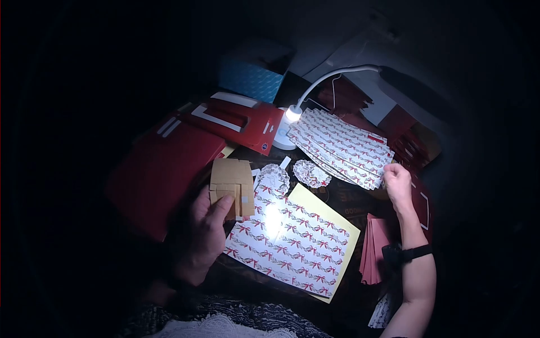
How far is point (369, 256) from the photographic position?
35.9 cm

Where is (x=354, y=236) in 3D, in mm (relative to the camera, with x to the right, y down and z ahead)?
(183, 172, 395)

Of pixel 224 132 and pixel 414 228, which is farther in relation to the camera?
pixel 224 132

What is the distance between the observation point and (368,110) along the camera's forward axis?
0.729 metres

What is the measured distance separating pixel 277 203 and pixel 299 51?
66.8 cm

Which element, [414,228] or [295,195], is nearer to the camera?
[414,228]

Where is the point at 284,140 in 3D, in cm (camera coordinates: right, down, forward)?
(0.4, -7.3, 44.5)

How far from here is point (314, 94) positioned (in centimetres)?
66.5

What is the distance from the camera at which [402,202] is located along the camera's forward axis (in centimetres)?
29.2

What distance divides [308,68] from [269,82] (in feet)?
1.137

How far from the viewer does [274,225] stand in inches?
13.54

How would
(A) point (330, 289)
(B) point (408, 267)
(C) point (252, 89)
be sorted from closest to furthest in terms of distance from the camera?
(B) point (408, 267) < (A) point (330, 289) < (C) point (252, 89)

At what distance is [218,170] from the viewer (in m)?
0.282

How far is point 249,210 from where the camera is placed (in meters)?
0.259

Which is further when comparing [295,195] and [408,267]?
[295,195]

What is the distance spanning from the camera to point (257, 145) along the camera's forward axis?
1.262 ft

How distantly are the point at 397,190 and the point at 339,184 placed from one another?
0.182 meters

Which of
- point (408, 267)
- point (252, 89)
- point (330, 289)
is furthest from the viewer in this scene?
point (252, 89)

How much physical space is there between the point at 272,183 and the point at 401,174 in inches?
11.78

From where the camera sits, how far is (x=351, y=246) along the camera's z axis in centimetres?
37.6

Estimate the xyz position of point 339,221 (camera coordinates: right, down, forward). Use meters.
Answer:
(0.139, 0.130, 0.401)

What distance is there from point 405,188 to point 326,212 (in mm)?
196

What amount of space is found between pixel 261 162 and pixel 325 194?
183mm
